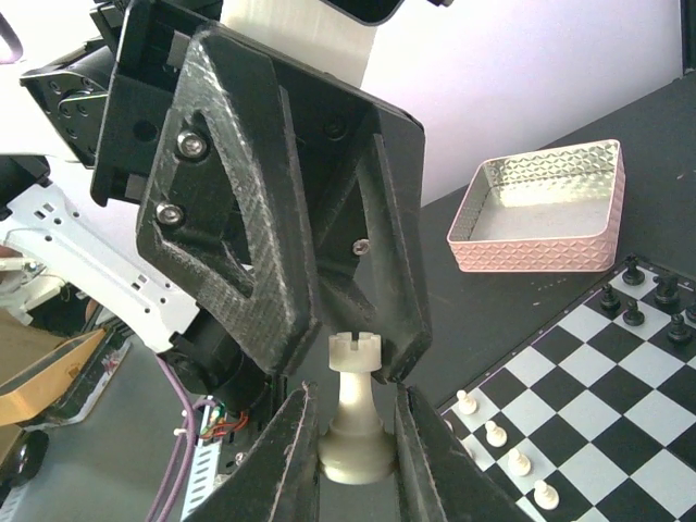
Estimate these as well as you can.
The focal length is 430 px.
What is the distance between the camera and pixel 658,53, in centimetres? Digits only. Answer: 64.8
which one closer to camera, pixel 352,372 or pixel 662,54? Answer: pixel 352,372
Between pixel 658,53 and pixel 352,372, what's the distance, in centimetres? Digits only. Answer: 81.6
